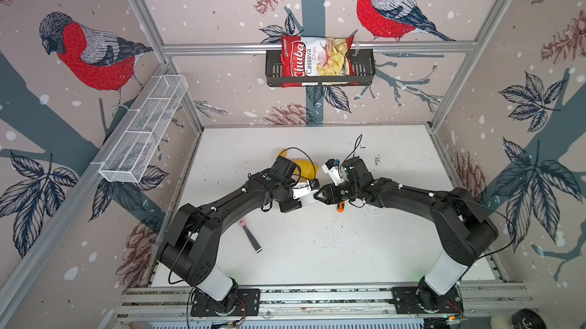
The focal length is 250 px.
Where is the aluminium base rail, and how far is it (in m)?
(514, 298), 0.763 m
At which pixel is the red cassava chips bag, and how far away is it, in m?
(305, 60), 0.884 m
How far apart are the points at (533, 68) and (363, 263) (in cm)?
78.9
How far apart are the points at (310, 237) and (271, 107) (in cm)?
63.4
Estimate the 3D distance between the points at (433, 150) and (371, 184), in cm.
60.4
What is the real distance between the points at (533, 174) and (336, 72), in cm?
68.0
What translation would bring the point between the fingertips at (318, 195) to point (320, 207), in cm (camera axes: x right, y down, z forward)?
0.8, 5.8, 5.3
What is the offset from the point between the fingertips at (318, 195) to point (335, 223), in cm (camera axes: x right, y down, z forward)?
6.1, 10.6, 1.6
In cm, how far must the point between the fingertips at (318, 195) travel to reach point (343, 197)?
12.4
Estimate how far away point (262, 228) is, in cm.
89.9
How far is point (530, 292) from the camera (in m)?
0.76
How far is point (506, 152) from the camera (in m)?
0.82
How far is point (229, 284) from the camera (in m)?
0.63
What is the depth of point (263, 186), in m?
0.63
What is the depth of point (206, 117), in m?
1.24
